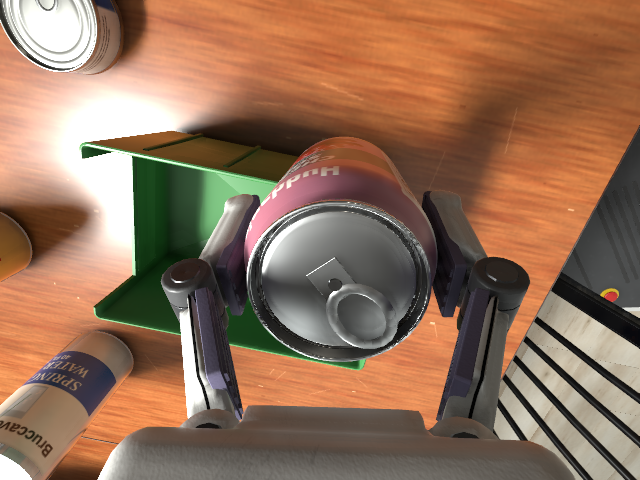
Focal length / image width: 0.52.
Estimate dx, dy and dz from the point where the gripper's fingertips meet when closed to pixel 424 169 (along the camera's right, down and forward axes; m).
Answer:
(0.098, -0.068, 0.209)

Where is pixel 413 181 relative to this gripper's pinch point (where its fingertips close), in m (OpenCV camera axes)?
(0.089, -0.057, 0.215)

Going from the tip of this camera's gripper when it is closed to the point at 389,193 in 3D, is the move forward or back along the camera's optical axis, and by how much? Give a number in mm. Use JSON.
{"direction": "back", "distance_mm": 37}

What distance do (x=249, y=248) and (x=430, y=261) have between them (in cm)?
5.6

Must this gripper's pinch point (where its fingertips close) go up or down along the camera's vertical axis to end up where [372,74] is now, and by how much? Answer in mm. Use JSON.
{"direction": "up", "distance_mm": 150}

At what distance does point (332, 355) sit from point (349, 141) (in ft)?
0.326

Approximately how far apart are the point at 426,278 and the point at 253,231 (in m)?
0.054

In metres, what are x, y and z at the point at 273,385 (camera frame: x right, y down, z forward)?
(-0.065, 0.204, 0.475)

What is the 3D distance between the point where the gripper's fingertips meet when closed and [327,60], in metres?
0.239

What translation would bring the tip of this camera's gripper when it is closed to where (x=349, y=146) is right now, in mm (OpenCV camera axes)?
(5, -37, 11)

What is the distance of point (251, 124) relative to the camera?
339mm

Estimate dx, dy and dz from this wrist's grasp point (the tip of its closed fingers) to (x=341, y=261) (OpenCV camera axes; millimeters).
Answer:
(-2, 10, -36)

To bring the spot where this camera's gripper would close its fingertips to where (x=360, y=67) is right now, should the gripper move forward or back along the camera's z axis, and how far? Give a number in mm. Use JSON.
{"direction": "forward", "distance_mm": 177}

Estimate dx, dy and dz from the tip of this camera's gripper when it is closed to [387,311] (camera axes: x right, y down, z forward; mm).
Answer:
(13, 25, -33)

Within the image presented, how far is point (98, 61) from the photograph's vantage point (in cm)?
30.4

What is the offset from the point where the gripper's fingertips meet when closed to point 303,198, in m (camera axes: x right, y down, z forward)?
(-0.013, -0.008, -0.039)

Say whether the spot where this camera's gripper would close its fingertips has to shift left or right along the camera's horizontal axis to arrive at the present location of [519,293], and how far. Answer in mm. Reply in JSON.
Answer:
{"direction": "right", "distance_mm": 45}

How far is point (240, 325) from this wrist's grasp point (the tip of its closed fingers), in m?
0.211

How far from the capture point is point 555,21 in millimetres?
290

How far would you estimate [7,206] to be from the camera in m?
0.393
